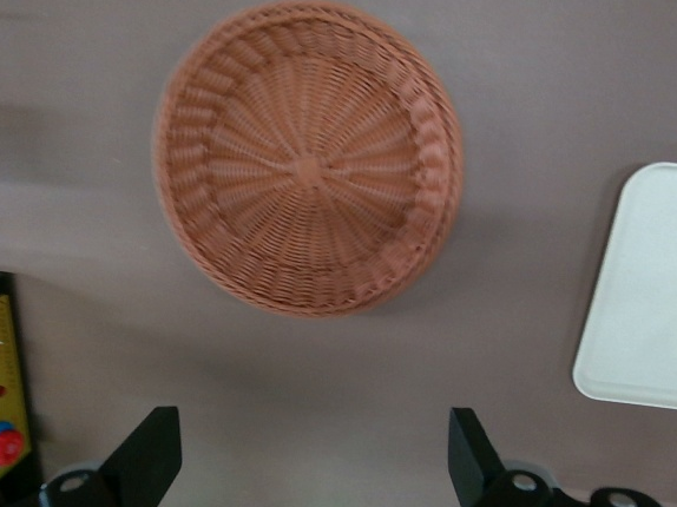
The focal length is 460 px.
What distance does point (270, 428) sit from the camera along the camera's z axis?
583mm

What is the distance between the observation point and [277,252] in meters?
0.501

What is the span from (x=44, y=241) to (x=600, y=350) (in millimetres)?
656

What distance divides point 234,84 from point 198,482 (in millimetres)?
517

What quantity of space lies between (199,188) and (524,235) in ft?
1.125

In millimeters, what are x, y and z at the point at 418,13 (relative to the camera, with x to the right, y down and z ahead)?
(75, -225, 433)

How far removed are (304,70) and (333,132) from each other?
6.5 cm

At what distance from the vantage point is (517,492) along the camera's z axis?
98 mm

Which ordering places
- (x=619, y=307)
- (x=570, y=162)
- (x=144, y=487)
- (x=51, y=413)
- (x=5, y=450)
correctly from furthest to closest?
1. (x=51, y=413)
2. (x=5, y=450)
3. (x=619, y=307)
4. (x=570, y=162)
5. (x=144, y=487)

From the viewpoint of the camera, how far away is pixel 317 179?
474 mm

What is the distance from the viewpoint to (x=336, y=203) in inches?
18.94

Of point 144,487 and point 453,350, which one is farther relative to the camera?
point 453,350

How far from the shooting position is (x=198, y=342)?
56.1 centimetres

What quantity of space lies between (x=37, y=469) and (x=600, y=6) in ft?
2.891

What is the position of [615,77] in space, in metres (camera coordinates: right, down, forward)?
(0.261, -0.166, 0.426)

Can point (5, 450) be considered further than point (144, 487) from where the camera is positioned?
Yes

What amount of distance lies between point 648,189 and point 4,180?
2.284ft

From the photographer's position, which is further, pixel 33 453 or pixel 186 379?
pixel 33 453

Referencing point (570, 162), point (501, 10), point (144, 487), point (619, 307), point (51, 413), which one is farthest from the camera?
point (51, 413)

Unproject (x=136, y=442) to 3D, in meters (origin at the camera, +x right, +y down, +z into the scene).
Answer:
(-0.055, 0.051, 0.124)

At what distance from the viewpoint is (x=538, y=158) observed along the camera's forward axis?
0.454 metres

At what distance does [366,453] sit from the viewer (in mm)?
575

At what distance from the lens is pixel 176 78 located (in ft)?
1.391
